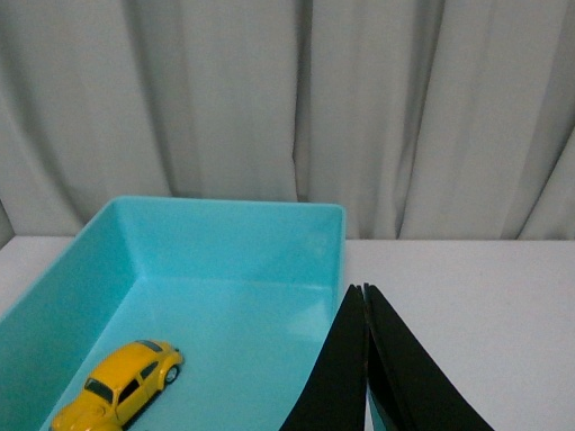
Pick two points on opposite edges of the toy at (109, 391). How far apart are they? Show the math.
Actual size: about 4.6 cm
Opposite edges: (90, 373), (134, 414)
Size in the image = sqrt((134 - 90)^2 + (414 - 373)^2) = 60 px
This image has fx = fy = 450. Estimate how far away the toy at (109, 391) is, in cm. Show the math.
Depth = focal length * actual size / size in the image = 450 * 4.6 / 60 = 34.5 cm
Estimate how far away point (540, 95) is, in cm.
44.5
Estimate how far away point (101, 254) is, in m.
0.434
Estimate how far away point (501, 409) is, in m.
0.369
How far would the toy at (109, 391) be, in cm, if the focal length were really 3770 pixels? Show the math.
Depth = focal length * actual size / size in the image = 3770 * 4.6 / 60 = 289.0 cm
